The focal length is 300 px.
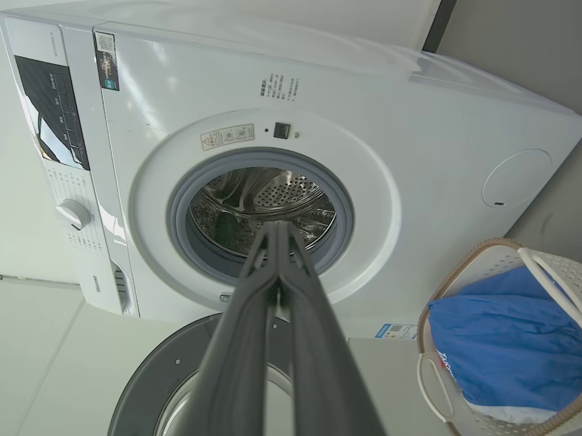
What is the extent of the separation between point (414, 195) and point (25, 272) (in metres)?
1.522

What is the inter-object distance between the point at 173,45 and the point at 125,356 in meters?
1.060

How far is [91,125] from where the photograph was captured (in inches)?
15.85

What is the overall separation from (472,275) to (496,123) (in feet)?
0.838

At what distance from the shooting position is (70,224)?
20.74 inches

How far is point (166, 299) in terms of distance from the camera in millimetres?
651

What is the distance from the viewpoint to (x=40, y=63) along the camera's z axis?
0.350 metres

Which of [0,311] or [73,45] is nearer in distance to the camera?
[73,45]

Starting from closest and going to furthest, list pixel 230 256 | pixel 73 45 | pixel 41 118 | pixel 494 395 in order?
1. pixel 73 45
2. pixel 41 118
3. pixel 494 395
4. pixel 230 256

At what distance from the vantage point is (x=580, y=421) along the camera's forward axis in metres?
0.370

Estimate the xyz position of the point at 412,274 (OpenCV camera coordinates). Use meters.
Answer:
(0.251, 0.117, 0.639)

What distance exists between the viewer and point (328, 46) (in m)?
0.512

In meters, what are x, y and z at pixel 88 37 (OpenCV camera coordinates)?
(-0.239, -0.214, 0.333)

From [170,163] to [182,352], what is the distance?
15.25 inches

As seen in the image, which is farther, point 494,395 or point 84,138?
point 494,395

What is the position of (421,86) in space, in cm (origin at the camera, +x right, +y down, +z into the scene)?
(16.9, -17.3, 39.8)

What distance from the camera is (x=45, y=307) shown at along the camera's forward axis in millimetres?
1102

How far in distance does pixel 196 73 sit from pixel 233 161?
140 millimetres

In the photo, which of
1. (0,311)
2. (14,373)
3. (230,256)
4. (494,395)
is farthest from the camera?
(0,311)

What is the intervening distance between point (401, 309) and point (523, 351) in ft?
0.952

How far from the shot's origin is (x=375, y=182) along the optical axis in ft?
1.668

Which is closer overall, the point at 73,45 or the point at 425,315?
the point at 73,45

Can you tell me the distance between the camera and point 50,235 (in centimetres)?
108.2
